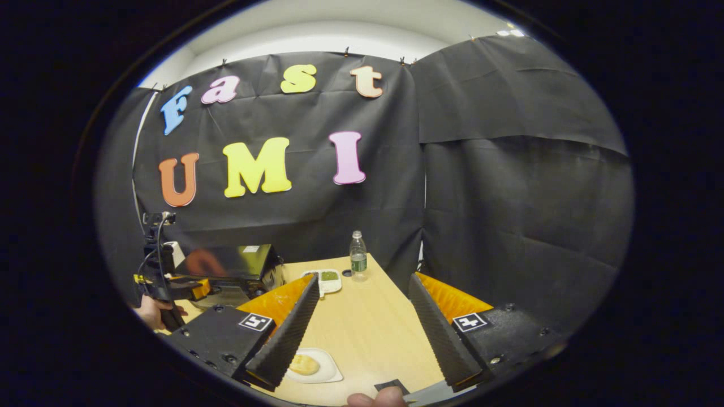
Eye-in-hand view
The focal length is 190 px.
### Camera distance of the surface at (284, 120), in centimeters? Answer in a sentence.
I'd say 77 centimetres.

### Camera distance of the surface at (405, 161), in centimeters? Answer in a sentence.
I'd say 99 centimetres.

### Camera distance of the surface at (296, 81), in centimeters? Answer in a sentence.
I'd say 72 centimetres.

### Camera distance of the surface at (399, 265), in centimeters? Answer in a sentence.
I'd say 110 centimetres.

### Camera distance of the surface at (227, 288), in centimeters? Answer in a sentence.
I'd say 33 centimetres.

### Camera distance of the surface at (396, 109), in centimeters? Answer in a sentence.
I'd say 94 centimetres.

